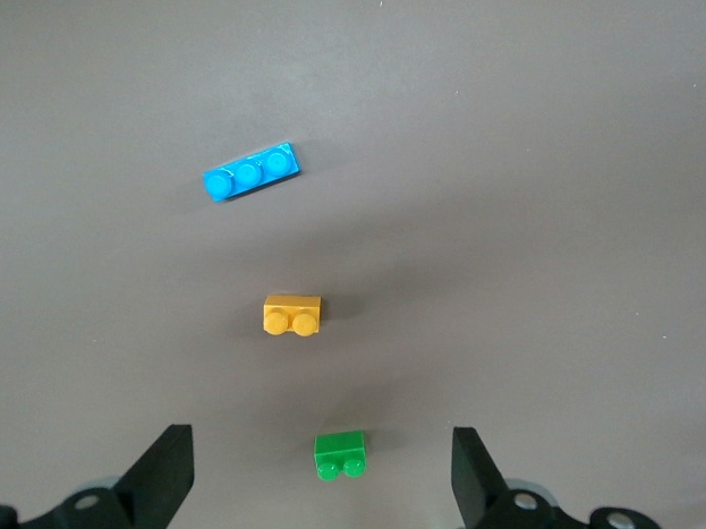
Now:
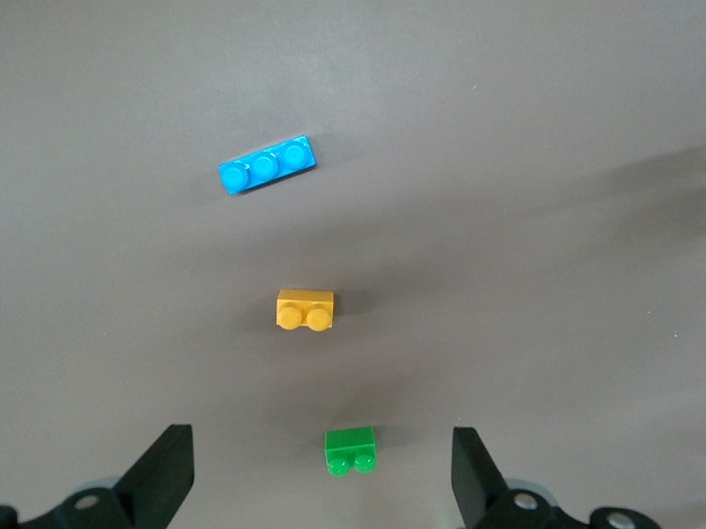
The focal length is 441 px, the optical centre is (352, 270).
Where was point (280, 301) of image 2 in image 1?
[267, 307]
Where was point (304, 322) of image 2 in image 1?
[290, 327]
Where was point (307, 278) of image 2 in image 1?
[294, 283]
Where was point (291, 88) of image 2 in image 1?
[275, 96]
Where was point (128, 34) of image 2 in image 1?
[113, 45]
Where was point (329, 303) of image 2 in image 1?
[315, 308]
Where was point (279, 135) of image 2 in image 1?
[263, 142]
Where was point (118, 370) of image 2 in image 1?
[108, 377]
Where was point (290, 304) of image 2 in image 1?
[277, 309]
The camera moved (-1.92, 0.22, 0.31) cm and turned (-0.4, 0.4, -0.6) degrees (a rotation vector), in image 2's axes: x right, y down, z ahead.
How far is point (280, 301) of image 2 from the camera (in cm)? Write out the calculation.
Match in image 1: (267, 307)
Lens distortion: small
With the camera's turn undone = (267, 307) rotated by (0.4, -0.4, 0.6) degrees = (263, 303)
Disparity in x = 263 − 280 = -17 px
Pixels from centre = 263 − 352 = -89 px
Depth = (focal length × move right − pixels from centre × move ahead) ÷ disparity = (441 × (-1.92) − (-89) × 0.31) ÷ (-17) = (-846.72 − (-27.59)) ÷ (-17) = -819.13 ÷ (-17) = 48.2 cm
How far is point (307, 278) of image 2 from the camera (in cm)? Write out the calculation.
Match in image 1: (294, 283)
Lens distortion: small
With the camera's turn undone = (294, 283) rotated by (0.4, -0.4, 0.6) degrees = (291, 279)
Disparity in x = 291 − 307 = -16 px
Pixels from centre = 291 − 352 = -61 px
Depth = (focal length × move right − pixels from centre × move ahead) ÷ disparity = (441 × (-1.92) − (-61) × 0.31) ÷ (-16) = (-846.72 − (-18.91)) ÷ (-16) = -827.81 ÷ (-16) = 51.7 cm
